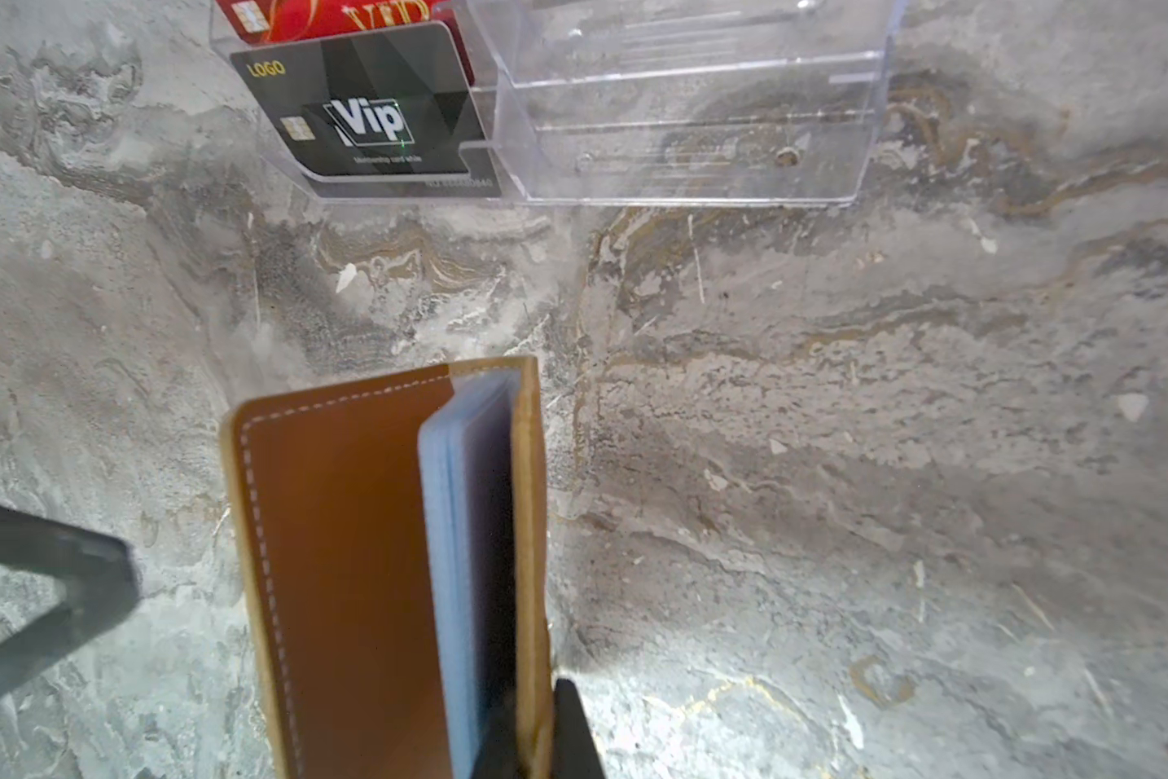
How far off is the black card @ [368, 107] from whoever took this picture? No need to be exact. Answer in a sentence.
Answer:
The depth is 0.18 metres.
How wide do my fingers need to spread to hold the black card @ [368, 107]? No need to be exact. Answer in a sentence.
Answer:
That'd be about 0.05 metres.
